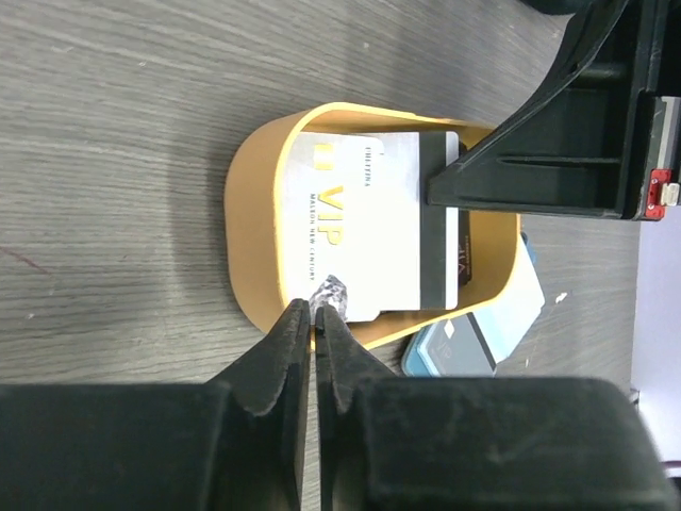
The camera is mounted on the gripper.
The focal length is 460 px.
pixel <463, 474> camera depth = 1.2 inches
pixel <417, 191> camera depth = 8.7 inches
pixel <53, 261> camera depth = 5.8 inches
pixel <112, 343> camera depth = 6.4 inches
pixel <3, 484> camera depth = 1.1 inches
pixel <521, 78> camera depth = 15.0 inches
